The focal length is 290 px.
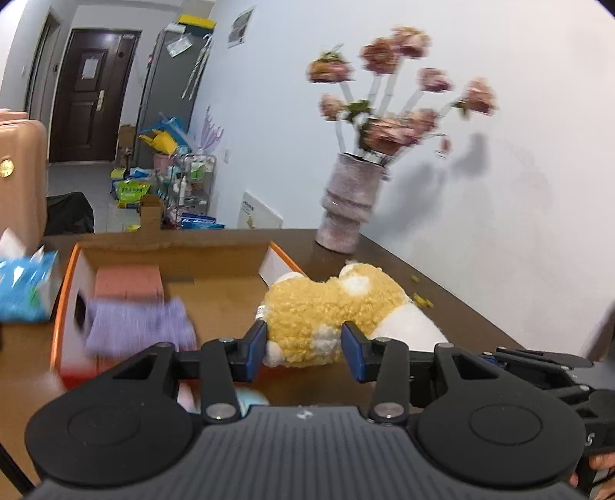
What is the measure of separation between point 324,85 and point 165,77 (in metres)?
2.13

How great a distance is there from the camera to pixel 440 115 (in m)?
0.69

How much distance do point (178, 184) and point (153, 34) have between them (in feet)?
10.55

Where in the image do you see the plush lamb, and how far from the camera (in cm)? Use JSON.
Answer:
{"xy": [331, 308], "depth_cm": 15.3}

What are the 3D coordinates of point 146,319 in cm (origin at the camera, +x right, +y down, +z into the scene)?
(-19.1, 7.5, 30.0)

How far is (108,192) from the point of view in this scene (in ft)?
8.42

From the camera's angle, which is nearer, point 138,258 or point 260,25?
point 138,258

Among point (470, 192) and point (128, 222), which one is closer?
point (470, 192)

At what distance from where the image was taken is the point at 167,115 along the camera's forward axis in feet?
7.91

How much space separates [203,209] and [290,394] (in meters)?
2.02

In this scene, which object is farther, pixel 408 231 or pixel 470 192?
pixel 408 231

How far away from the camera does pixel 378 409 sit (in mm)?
60

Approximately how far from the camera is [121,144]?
328.0cm

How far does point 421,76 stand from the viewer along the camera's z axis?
451mm

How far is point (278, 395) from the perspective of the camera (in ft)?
1.00

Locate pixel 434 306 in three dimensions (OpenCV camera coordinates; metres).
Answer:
(0.297, 0.115, 0.611)

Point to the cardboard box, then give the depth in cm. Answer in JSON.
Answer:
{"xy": [215, 265], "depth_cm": 45.9}

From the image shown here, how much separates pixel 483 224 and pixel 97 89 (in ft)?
15.80

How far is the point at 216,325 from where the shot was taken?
1.239 ft
